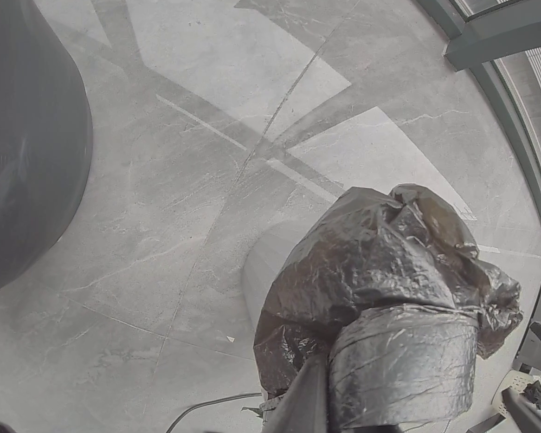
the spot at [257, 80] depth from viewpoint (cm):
36
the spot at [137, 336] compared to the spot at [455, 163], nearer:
spot at [137, 336]
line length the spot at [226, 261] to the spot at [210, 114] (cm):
22
